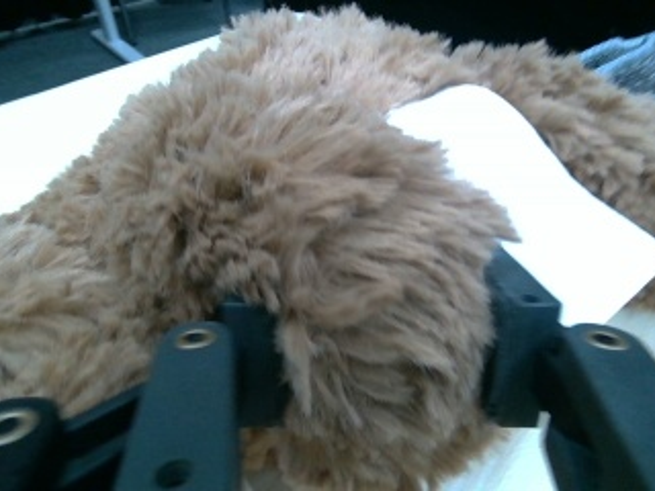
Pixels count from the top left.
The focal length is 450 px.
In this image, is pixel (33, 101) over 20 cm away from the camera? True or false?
true
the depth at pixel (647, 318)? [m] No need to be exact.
0.23 m from the camera.
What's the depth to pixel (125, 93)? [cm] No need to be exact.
37 cm or so.
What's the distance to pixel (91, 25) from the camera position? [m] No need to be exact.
Estimated at 2.03 m.
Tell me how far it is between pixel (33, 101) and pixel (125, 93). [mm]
I get 70 mm.
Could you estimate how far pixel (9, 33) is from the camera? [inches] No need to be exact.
74 in, roughly.
